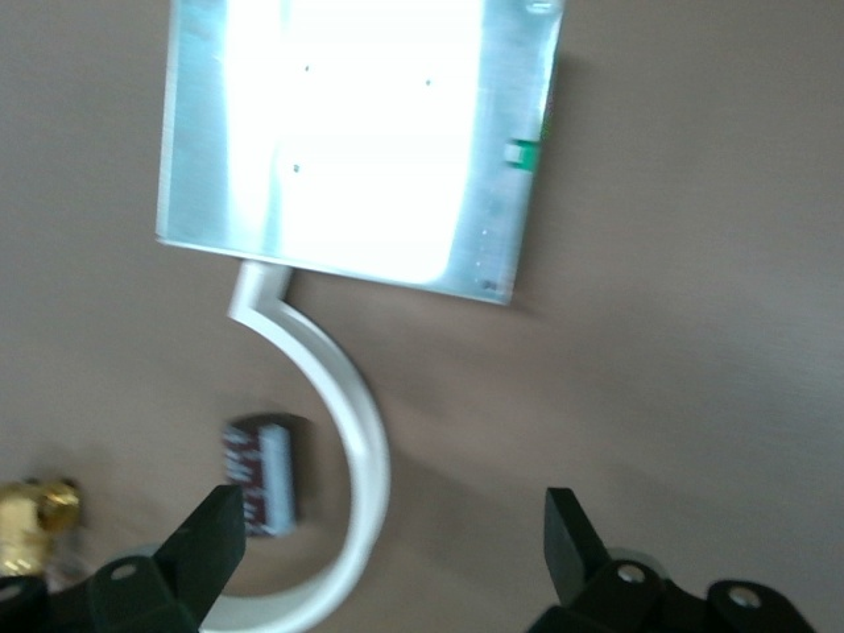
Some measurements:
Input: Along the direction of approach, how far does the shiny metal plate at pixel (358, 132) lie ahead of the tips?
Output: 1.6 cm
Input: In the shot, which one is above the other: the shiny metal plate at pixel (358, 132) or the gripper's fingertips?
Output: the shiny metal plate at pixel (358, 132)
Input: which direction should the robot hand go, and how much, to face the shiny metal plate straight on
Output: left by 1.2 cm and up by 12.4 cm
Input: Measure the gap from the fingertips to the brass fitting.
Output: 19.4 cm
